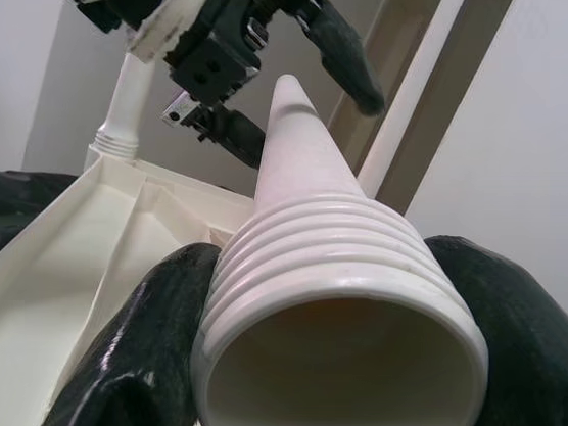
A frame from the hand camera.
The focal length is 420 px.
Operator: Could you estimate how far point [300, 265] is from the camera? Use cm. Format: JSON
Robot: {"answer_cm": 6.2}
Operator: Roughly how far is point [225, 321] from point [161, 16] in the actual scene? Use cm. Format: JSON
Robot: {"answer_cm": 13.6}
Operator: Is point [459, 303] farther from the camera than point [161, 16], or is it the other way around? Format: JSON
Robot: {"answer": "point [161, 16]"}
